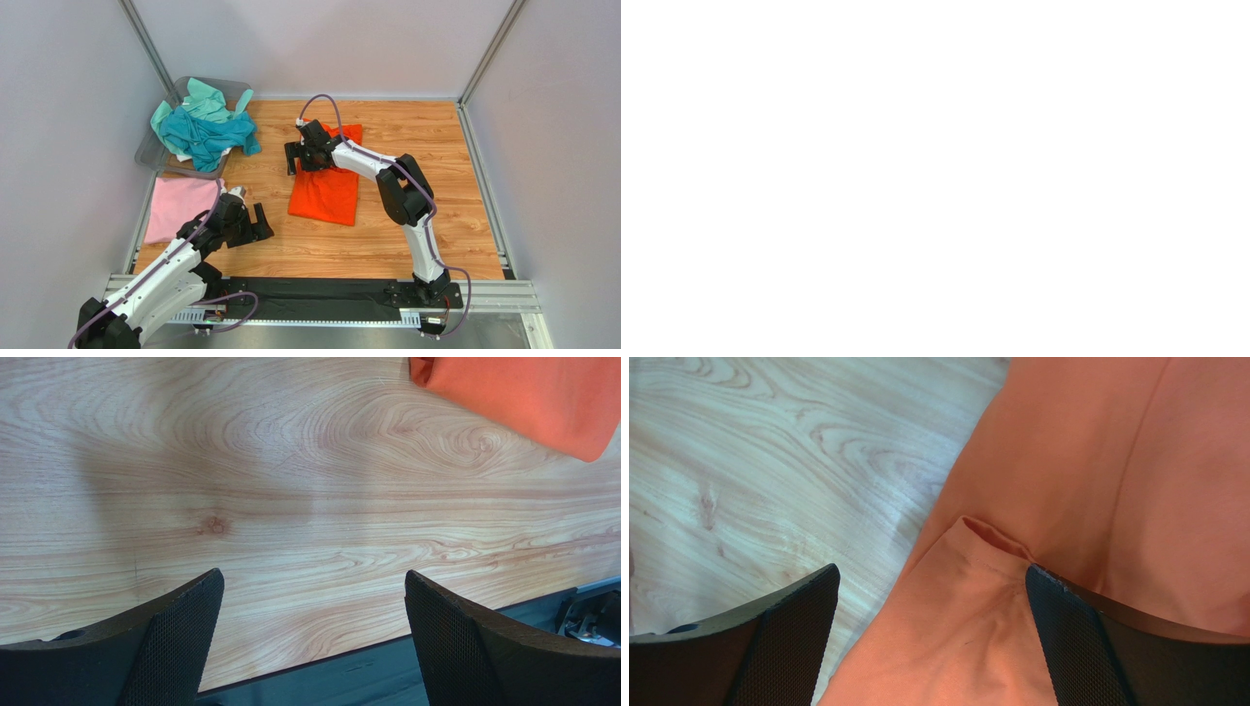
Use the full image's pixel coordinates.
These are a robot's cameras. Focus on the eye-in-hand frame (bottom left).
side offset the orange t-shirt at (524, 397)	13.4cm to the right.
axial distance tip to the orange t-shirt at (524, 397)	11.5cm.
